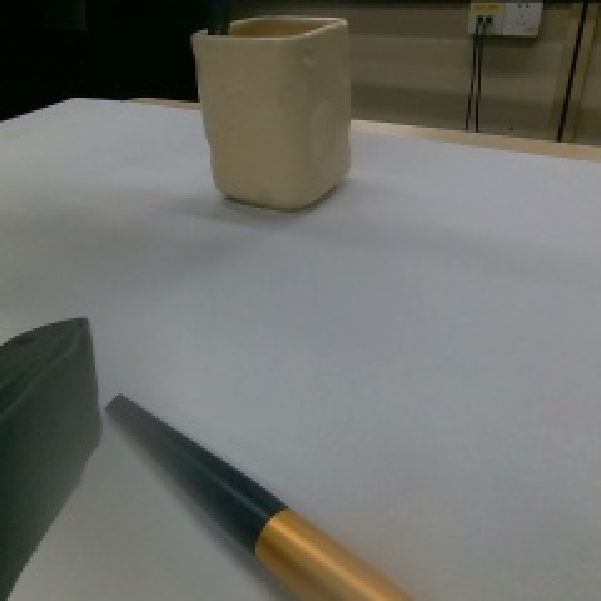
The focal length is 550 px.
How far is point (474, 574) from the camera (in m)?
0.155
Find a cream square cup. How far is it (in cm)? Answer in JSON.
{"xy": [271, 68], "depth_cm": 30.9}
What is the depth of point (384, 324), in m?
0.256
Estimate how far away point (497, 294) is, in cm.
27.1
